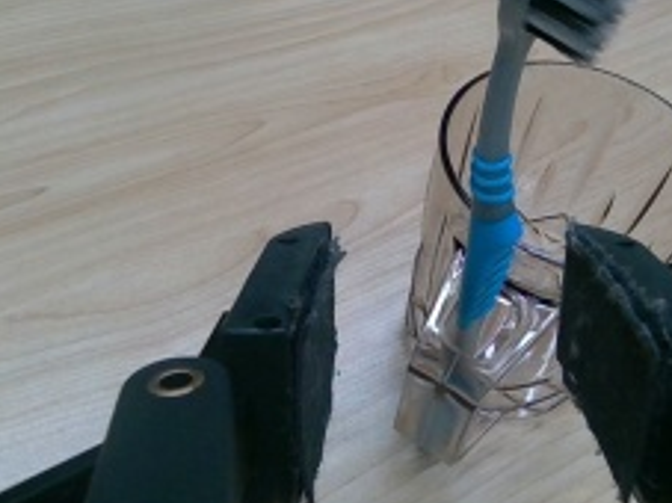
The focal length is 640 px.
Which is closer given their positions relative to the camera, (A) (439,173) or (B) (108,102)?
(A) (439,173)

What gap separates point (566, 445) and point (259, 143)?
184 millimetres

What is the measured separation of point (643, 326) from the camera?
76 mm

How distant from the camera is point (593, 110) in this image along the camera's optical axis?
0.193 metres

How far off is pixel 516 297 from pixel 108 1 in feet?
0.986

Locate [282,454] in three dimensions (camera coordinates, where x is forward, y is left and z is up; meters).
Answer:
(0.079, 0.006, -0.025)

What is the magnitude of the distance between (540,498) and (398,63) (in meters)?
0.225

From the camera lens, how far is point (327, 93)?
32.2 cm

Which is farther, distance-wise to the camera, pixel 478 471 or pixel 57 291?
pixel 57 291

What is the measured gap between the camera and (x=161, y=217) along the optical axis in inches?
10.72

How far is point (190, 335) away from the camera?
0.241 m

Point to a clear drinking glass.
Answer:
(590, 196)

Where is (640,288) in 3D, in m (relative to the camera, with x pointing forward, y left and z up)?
(0.081, -0.040, -0.005)

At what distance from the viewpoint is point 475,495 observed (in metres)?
0.211

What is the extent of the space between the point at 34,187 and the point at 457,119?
190 millimetres

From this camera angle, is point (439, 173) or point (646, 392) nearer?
point (646, 392)

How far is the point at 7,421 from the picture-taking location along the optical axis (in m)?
0.220

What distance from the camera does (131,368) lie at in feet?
0.764
